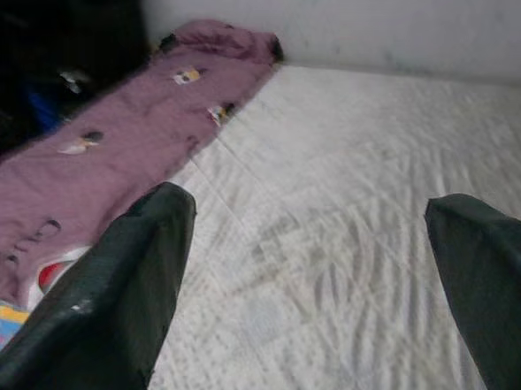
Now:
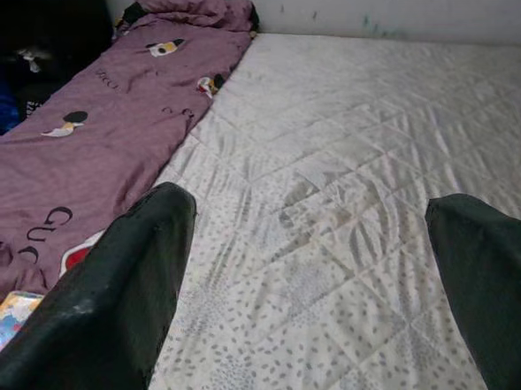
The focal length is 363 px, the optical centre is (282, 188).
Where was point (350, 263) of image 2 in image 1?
[310, 306]
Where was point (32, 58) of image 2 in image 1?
[74, 81]
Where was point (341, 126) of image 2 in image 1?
[340, 162]
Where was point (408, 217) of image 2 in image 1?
[384, 265]
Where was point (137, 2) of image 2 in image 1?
[173, 33]
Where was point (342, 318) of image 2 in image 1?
[286, 365]
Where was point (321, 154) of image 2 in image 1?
[312, 189]
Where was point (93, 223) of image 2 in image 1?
[74, 239]
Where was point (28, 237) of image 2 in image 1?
[15, 246]
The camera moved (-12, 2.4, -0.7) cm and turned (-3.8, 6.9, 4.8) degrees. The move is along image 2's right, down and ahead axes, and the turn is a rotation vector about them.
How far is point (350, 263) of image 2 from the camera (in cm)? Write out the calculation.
Same point in image 1: (310, 306)
Lens distortion: small
Corrected for the turn = (310, 306) rotated by (3.8, -6.9, -4.8) degrees = (275, 279)
Shift in x = 275 − 350 = -75 px
Pixels from centre = 275 − 282 = -7 px
Depth = (focal length × move right − pixels from centre × move ahead) / shift = (363 × (-12) − (-7) × (-0.7)) / (-75) = (-4356 − 4.9) / (-75) = -4360.9 / (-75) = 58.1 cm
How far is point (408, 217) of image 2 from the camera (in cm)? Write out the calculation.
Same point in image 1: (384, 265)
Lens distortion: small
Corrected for the turn = (384, 265) rotated by (3.8, -6.9, -4.8) degrees = (342, 232)
Shift in x = 342 − 408 = -66 px
Pixels from centre = 342 − 282 = 60 px
Depth = (focal length × move right − pixels from centre × move ahead) / shift = (363 × (-12) − 60 × (-0.7)) / (-66) = (-4356 − (-42)) / (-66) = -4314 / (-66) = 65.4 cm
